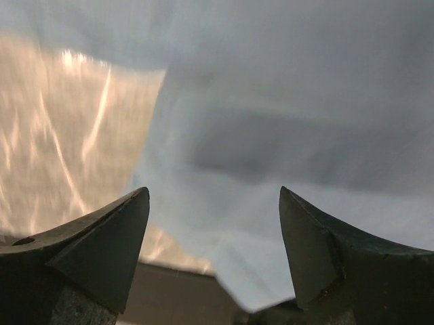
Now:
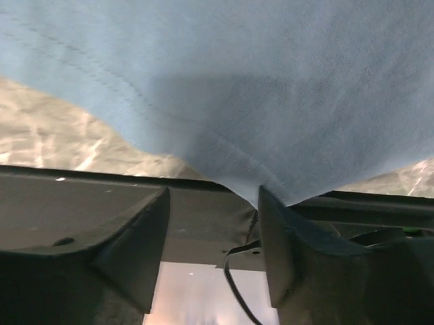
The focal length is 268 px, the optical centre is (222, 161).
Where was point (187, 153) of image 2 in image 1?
[213, 258]
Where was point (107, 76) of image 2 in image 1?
[179, 219]
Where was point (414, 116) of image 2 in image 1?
hidden
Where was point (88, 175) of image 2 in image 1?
[151, 264]
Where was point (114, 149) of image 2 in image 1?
[172, 252]
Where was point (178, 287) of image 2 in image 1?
out of view
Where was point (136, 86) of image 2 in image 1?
[192, 224]
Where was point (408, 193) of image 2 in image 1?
hidden
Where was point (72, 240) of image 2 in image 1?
on the gripper
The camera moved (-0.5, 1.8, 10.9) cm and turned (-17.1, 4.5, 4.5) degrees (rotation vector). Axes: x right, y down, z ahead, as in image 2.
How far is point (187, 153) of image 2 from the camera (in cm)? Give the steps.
Match in image 1: (213, 258)
Lens distortion: small
Without the rotation = (213, 258) rotated by (17.1, -4.5, -4.5) degrees = (197, 176)
Disparity in y = 176 - 153 = 23 px
Pixels from centre = 176 - 161 = 15 px
Depth = (focal length · move down - pixels from centre · move ahead) / disparity = (268 · 1.8 - 15 · 10.9) / 23 = (482.4 - 163.5) / 23 = 318.9 / 23 = 13.9 cm
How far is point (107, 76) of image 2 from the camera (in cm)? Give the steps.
Match in image 1: (179, 219)
Lens distortion: small
Without the rotation = (179, 219) rotated by (17.1, -4.5, -4.5) degrees = (160, 142)
Disparity in y = 142 - 76 = 66 px
Pixels from centre = 142 - 161 = -19 px
Depth = (focal length · move down - pixels from centre · move ahead) / disparity = (268 · 1.8 - (-19) · 10.9) / 66 = (482.4 - (-207.1)) / 66 = 689.5 / 66 = 10.4 cm
